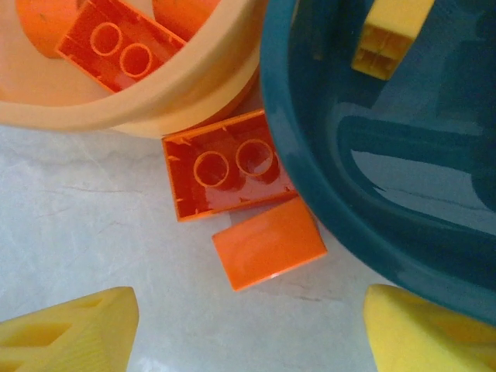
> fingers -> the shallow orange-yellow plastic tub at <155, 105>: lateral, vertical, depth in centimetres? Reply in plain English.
Should be 2.2 centimeters to the left, 5.9 centimeters up and 0.3 centimeters forward.
